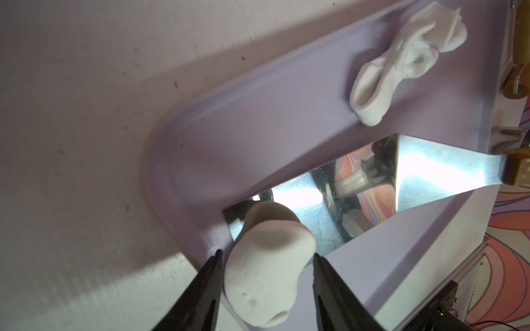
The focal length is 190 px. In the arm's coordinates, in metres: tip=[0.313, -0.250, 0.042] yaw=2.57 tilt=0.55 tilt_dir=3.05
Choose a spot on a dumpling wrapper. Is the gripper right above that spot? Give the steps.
Dumpling wrapper: at (266, 275)
Going straight down, the gripper lands at: (265, 267)
Gap right in the image ≈ -0.002 m
Gap up in the image ≈ 0.001 m
Image right, in the arm's axes = (cos(yaw), sin(yaw)) = (cos(2.57), sin(2.57)) = (-0.841, 0.541)
Image up, in the arm's axes = (-sin(yaw), cos(yaw)) = (-0.541, -0.841)
Move = gap right * image right + gap up * image up = -0.002 * (-0.841, 0.541) + 0.001 * (-0.541, -0.841) = (0.001, -0.002) m
New position = tip + move = (0.313, -0.250) + (0.001, -0.002) = (0.314, -0.252) m
Length of the move = sqrt(0.001^2 + (-0.002)^2) = 0.002 m
Lined up (within 0.02 m)? 0.002 < 0.02, so yes
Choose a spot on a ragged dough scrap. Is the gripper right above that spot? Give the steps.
Ragged dough scrap: at (410, 65)
Going straight down, the gripper lands at: (265, 267)
Gap right in the image ≈ 0.113 m
Gap up in the image ≈ 0.103 m
Image right, in the arm's axes = (cos(yaw), sin(yaw)) = (cos(2.57), sin(2.57)) = (-0.841, 0.541)
Image up, in the arm's axes = (-sin(yaw), cos(yaw)) = (-0.541, -0.841)
Move = gap right * image right + gap up * image up = 0.113 * (-0.841, 0.541) + 0.103 * (-0.541, -0.841) = (-0.151, -0.025) m
New position = tip + move = (0.313, -0.250) + (-0.151, -0.025) = (0.162, -0.275) m
Length of the move = sqrt((-0.151)^2 + (-0.025)^2) = 0.153 m
Lined up (within 0.02 m)? 0.153 >= 0.02, so no
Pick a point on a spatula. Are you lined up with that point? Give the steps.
Spatula: at (372, 186)
Going straight down, the gripper lands at: (265, 267)
Gap right in the image ≈ 0.092 m
Gap up in the image ≈ 0.023 m
Image right, in the arm's axes = (cos(yaw), sin(yaw)) = (cos(2.57), sin(2.57)) = (-0.841, 0.541)
Image up, in the arm's axes = (-sin(yaw), cos(yaw)) = (-0.541, -0.841)
Move = gap right * image right + gap up * image up = 0.092 * (-0.841, 0.541) + 0.023 * (-0.541, -0.841) = (-0.090, 0.030) m
New position = tip + move = (0.313, -0.250) + (-0.090, 0.030) = (0.223, -0.220) m
Length of the move = sqrt((-0.090)^2 + 0.030^2) = 0.095 m
Lined up (within 0.02 m)? 0.095 >= 0.02, so no
